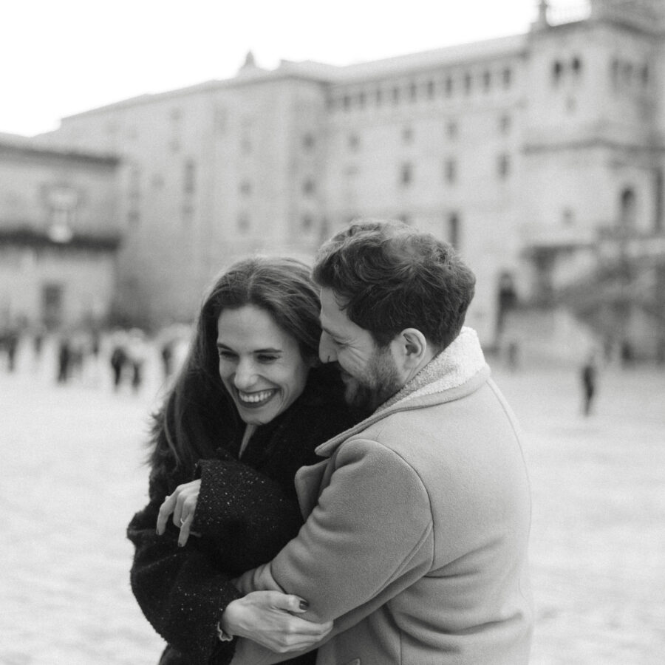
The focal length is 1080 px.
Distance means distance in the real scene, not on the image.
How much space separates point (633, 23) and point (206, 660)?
1950 inches

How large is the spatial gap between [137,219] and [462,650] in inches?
2683

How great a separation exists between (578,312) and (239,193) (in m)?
25.0

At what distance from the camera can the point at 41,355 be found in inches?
1666

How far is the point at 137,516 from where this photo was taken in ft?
9.95

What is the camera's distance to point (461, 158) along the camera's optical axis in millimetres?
54438

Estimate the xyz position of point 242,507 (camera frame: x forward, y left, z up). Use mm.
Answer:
(2594, 215, -420)

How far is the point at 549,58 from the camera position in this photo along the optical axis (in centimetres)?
4788

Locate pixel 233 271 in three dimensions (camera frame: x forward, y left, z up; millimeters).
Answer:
(2939, 270, 165)

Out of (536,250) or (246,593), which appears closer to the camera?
(246,593)

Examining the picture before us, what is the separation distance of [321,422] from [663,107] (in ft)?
164

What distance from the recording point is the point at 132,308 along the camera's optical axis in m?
67.1

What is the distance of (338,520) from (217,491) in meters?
0.35

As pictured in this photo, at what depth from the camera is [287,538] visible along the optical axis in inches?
103

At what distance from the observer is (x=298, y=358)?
2.90 metres

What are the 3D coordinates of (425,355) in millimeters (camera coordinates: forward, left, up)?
(2547, -220, -55)

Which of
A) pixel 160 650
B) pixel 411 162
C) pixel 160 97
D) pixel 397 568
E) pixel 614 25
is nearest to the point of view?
pixel 397 568

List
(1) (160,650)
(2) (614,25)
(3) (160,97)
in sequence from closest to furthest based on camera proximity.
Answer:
1. (1) (160,650)
2. (2) (614,25)
3. (3) (160,97)

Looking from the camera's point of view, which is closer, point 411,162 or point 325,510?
point 325,510

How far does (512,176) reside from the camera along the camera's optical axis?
2042 inches

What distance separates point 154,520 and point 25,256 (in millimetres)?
62450

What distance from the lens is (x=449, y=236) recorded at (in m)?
55.3
